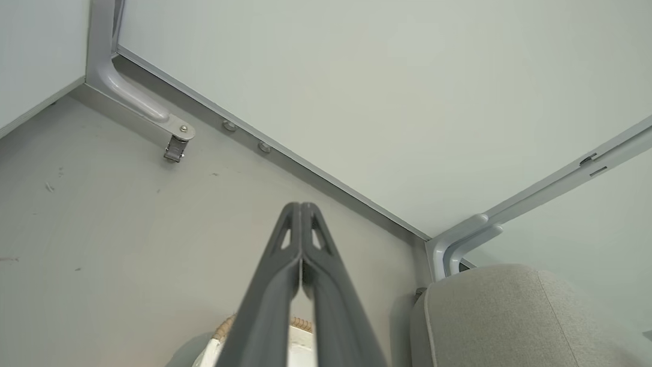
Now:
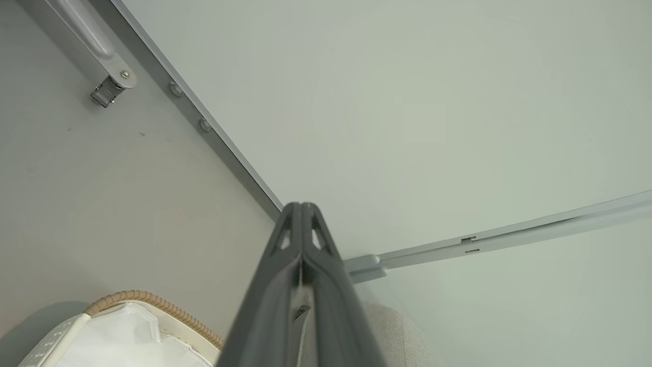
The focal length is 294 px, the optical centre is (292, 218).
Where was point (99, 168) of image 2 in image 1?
[190, 214]
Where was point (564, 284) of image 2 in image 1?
out of view
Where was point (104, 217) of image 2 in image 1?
[207, 255]
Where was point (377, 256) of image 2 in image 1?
[483, 215]
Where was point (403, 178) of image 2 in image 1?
[481, 118]
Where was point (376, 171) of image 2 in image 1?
[448, 122]
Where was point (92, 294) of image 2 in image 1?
[217, 323]
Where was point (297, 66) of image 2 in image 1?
[327, 53]
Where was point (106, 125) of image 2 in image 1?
[184, 177]
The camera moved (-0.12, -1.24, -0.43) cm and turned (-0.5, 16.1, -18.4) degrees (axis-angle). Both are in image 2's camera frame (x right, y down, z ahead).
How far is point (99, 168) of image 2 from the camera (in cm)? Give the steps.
In image 1: (190, 214)
Lens distortion: small
With the camera's turn undone = (190, 214) rotated by (0.5, -16.1, 18.4) degrees = (94, 159)
Disparity in y = 159 - 168 = -9 px, too small to triangulate
Depth: about 54.8 cm
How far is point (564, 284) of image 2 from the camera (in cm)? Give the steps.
In image 1: out of view, so can't triangulate
Depth: about 84.0 cm
